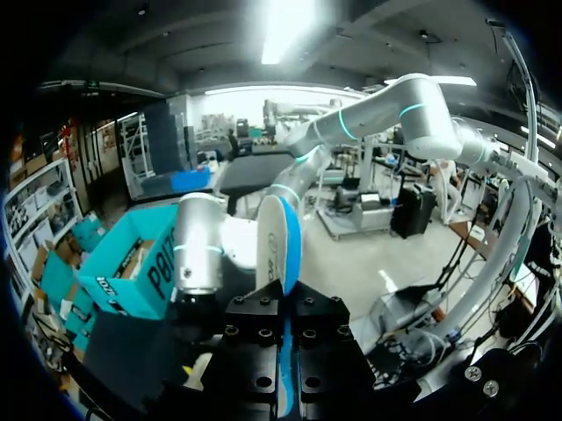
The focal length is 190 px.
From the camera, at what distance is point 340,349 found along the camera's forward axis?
0.197 ft

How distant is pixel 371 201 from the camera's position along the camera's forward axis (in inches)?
73.68

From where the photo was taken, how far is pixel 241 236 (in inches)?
14.52

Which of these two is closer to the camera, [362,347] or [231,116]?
[362,347]

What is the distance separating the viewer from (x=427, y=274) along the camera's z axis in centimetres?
136.9

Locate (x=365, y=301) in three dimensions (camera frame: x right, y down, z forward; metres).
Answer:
(0.607, 0.653, 1.220)

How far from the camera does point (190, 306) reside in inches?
10.55

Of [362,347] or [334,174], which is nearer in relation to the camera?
[362,347]

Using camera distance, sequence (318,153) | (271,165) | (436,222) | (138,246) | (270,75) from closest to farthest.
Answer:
1. (318,153)
2. (138,246)
3. (271,165)
4. (436,222)
5. (270,75)

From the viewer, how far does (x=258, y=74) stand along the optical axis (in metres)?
3.59

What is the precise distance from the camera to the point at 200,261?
29.6 centimetres

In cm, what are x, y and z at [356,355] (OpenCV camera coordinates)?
(2.8, 5.6, 5.5)

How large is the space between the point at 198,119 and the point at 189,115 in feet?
1.08

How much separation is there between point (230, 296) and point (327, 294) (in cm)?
104.8

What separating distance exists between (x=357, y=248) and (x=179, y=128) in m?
2.20

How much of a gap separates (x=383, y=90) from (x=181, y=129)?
1.90 meters

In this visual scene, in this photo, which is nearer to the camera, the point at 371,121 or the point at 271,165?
the point at 371,121

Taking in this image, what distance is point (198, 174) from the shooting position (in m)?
1.33

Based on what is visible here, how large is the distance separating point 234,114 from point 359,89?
3466 millimetres

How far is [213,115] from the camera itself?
4061mm

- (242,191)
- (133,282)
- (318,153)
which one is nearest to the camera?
(133,282)

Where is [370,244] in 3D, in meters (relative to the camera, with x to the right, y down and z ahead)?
(0.903, 0.306, 1.844)

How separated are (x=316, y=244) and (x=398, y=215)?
1.04 m
